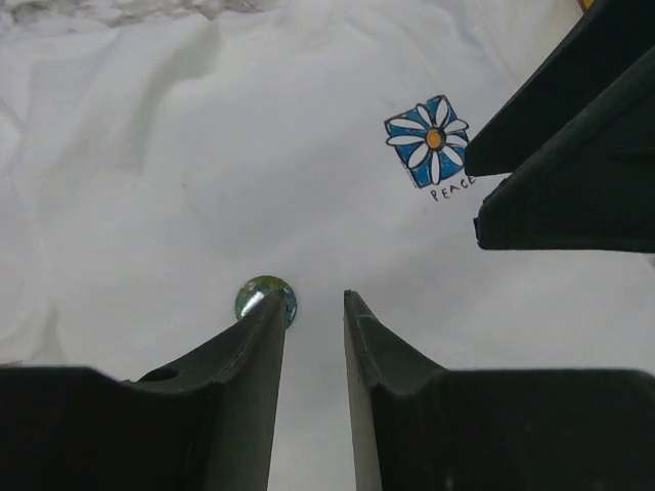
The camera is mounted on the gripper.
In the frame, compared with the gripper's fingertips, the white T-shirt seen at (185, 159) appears higher.
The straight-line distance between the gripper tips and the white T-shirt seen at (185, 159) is 19.9 cm.
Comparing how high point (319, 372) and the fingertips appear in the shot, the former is lower.
